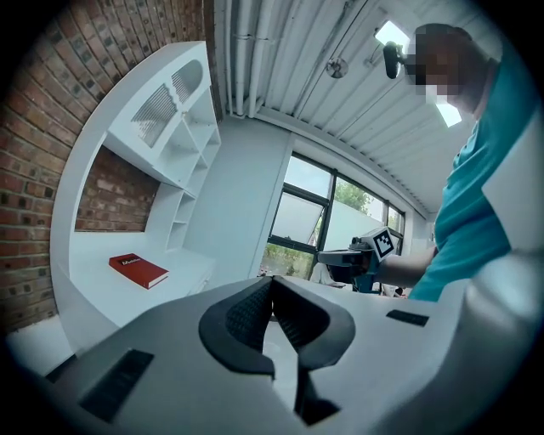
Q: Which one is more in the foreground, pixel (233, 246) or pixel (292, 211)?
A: Pixel (233, 246), by the look of it.
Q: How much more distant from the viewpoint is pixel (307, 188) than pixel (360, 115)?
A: 0.86 meters.
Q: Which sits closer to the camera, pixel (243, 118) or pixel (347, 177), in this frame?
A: Pixel (243, 118) is in front.
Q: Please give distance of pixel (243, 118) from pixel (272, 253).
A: Roughly 2.03 meters in a straight line.
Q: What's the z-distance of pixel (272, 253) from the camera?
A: Depth: 1.96 meters.
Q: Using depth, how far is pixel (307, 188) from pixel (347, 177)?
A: approx 0.97 meters
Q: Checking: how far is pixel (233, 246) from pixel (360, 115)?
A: Approximately 2.41 meters.
